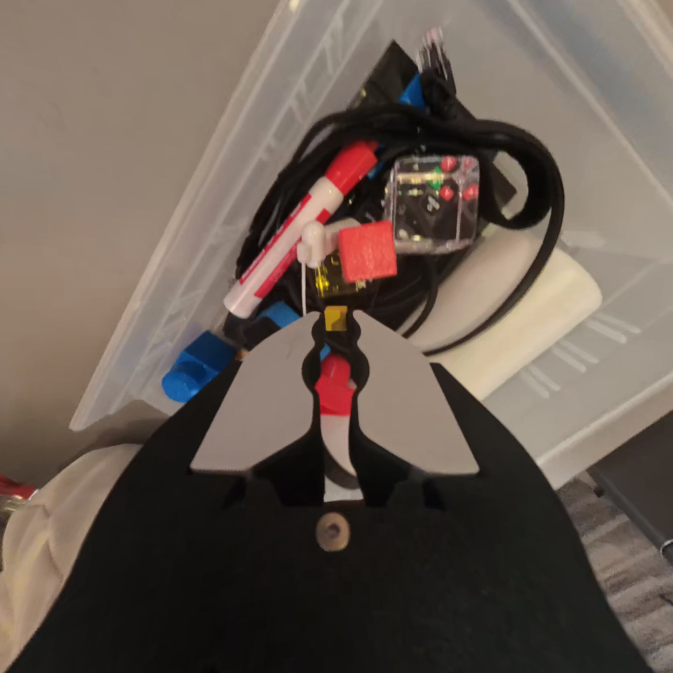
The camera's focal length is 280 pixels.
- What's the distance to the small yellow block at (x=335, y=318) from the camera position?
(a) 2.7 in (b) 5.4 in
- b
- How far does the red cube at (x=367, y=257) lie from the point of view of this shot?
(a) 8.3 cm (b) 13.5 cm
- b
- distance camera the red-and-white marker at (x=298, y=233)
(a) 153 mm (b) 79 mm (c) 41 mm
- a
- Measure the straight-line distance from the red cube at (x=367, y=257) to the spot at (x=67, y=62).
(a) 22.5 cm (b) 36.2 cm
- a
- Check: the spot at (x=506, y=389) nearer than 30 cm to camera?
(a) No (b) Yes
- b
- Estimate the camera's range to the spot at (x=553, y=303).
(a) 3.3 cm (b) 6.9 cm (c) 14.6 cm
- c
